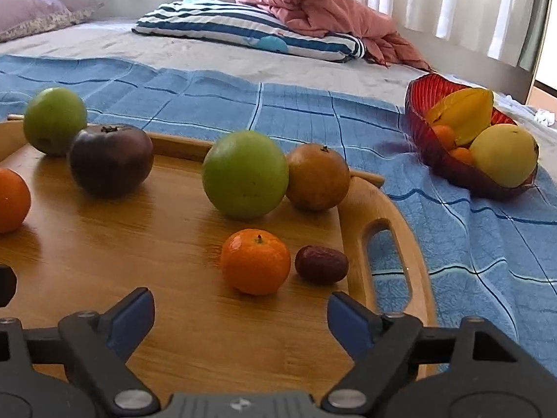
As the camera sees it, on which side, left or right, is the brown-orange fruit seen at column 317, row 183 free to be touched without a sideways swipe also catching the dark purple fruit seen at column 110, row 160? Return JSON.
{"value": "right"}
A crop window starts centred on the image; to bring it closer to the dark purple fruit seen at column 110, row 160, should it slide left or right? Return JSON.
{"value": "left"}
